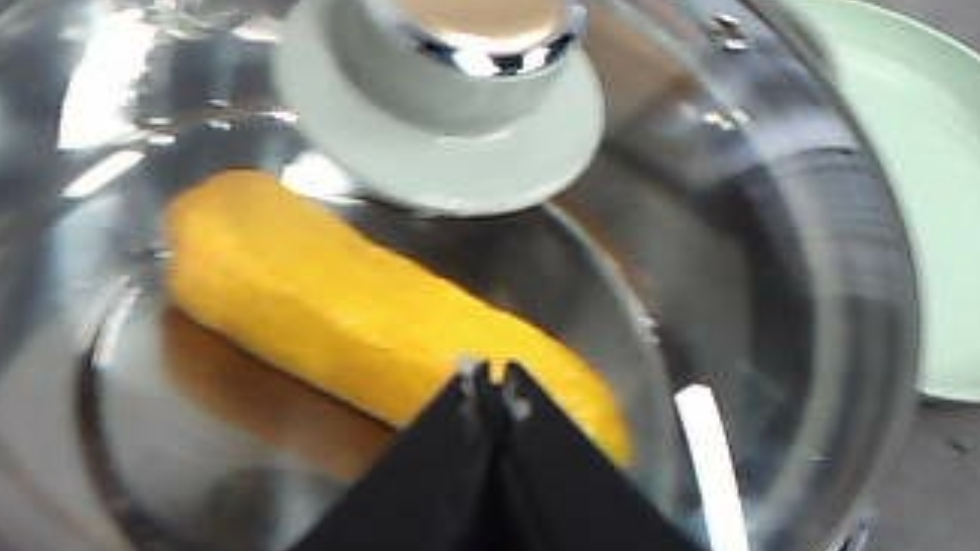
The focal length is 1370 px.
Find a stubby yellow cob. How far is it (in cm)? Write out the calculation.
Location: (276, 273)
Opposite edges: (358, 405), (432, 274)
Apparent size = √((432 - 358)² + (405 - 274)²) = 150 px
True size ≈ 3.8 cm
Distance = focal length · true size / apparent size = 1370 · 3.8 / 150 = 34.7 cm
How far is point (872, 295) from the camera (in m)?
0.319
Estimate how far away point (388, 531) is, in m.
0.096
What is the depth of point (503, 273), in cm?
37.6
